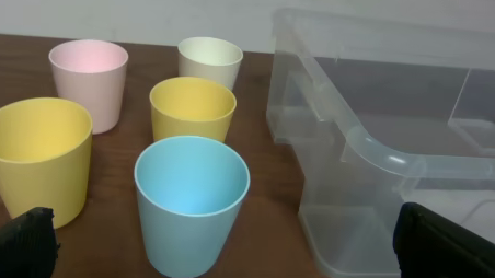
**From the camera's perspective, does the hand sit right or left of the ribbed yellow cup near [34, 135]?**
Right.

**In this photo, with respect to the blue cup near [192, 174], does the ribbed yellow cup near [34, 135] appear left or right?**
Left.

